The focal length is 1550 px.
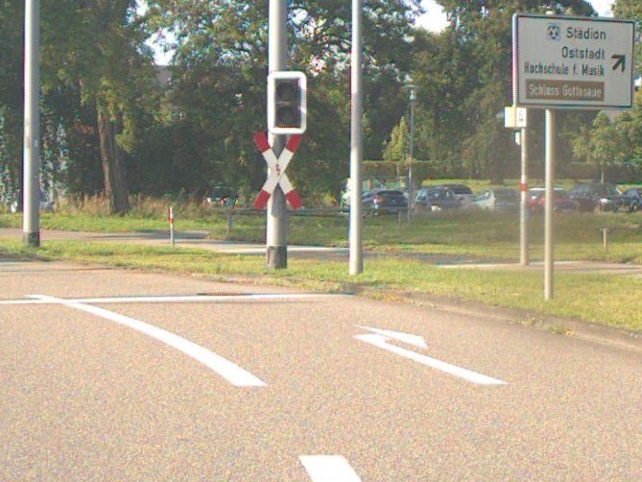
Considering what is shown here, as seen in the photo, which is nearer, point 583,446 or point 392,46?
point 583,446

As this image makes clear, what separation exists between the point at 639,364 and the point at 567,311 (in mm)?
3677

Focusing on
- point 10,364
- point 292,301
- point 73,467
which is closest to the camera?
point 73,467

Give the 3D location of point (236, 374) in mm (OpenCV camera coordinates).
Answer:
(-663, 995, 12250)

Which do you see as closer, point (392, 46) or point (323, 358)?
point (323, 358)

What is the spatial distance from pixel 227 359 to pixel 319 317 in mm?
4272

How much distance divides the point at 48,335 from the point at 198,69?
121 ft

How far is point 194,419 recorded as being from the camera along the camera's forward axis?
9.83 m

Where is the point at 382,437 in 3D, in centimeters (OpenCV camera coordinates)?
(37, 112, 935)

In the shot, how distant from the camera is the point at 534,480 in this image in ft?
26.0

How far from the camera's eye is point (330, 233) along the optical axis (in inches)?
1604

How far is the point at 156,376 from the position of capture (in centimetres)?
1203

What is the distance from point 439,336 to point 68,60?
2858 centimetres

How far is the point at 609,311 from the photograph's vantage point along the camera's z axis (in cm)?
1708

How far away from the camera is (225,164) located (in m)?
54.8

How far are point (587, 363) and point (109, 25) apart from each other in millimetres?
32745

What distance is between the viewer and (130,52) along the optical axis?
44.3 metres

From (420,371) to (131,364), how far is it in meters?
2.38

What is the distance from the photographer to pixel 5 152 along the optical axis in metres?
55.5

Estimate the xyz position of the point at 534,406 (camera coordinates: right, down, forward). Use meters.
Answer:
(1.47, 1.09, 10.70)

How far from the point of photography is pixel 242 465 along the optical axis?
828 centimetres

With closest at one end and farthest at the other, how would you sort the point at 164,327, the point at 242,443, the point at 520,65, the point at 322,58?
the point at 242,443, the point at 164,327, the point at 520,65, the point at 322,58

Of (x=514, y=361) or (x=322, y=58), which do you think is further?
(x=322, y=58)
